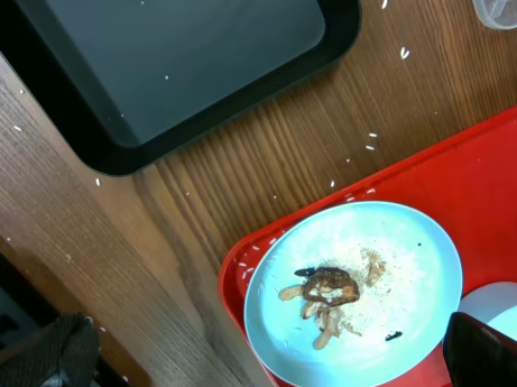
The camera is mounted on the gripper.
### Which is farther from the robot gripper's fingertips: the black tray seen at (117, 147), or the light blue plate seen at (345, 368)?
The light blue plate.

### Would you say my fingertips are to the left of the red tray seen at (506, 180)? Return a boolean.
True

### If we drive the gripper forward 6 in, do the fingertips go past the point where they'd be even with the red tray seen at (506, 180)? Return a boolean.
False

